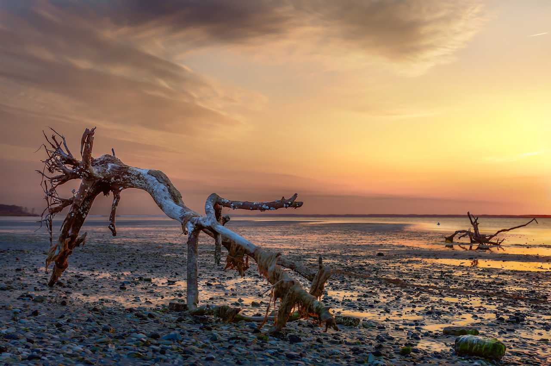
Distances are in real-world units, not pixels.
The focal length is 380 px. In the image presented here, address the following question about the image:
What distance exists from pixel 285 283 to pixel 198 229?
3.28 metres

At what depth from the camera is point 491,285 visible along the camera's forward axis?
50.7ft

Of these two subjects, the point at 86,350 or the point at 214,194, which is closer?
the point at 86,350

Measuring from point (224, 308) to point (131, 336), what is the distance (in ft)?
7.80

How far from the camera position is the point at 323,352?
7.02m

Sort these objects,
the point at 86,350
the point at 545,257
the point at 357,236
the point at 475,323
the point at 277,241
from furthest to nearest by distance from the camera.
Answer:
the point at 357,236, the point at 277,241, the point at 545,257, the point at 475,323, the point at 86,350

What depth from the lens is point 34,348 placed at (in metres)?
5.96

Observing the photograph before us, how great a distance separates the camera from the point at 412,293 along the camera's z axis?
1341 centimetres

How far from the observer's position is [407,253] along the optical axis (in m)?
27.5

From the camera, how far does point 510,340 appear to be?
27.5 feet

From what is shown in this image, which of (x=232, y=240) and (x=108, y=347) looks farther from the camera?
(x=232, y=240)

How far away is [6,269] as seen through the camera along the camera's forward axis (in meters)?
15.0

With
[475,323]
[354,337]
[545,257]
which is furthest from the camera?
[545,257]

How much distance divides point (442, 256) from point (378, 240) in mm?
13698

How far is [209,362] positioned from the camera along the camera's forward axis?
6137 millimetres

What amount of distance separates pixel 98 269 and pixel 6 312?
8.62 metres

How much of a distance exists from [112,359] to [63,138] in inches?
301

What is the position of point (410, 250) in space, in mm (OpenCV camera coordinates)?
(10650, 5333, 29750)

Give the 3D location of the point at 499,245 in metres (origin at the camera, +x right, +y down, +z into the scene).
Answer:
(19.89, 5.57, 33.41)

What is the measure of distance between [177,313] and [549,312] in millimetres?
10691

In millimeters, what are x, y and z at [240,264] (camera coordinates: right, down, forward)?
(-886, 2064, 9516)

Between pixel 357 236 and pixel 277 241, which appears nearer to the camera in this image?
pixel 277 241

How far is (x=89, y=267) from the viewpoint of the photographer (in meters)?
16.9
